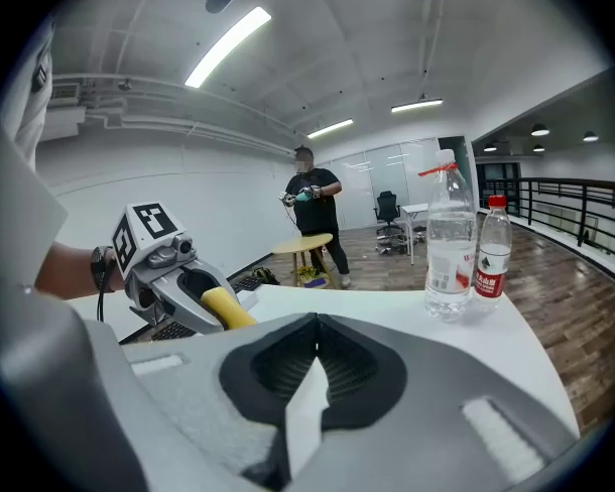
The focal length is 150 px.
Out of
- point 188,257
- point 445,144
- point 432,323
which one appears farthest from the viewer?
point 445,144

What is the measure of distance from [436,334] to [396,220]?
15.315ft

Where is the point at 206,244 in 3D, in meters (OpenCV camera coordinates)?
(-1.804, -0.018, 2.456)

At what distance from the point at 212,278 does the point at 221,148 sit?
3.676 meters

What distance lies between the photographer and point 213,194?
2585 millimetres

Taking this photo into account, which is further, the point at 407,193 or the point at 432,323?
the point at 407,193

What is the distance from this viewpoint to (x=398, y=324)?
25.6cm

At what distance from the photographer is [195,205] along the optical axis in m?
2.293

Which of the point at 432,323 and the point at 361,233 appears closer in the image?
the point at 432,323

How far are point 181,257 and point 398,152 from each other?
508.6 centimetres

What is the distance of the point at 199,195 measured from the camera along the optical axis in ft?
7.707

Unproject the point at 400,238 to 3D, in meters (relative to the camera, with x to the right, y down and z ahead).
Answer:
(1.701, -0.132, 2.484)

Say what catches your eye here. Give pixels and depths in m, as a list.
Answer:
- soap (228, 309): 0.151 m
- person (313, 210): 1.476 m

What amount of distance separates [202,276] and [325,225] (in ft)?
4.554

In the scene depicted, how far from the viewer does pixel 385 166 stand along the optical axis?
379.3 centimetres

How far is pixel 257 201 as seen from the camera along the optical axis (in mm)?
3520

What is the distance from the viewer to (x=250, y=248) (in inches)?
129.16

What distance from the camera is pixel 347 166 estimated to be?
430.2 cm
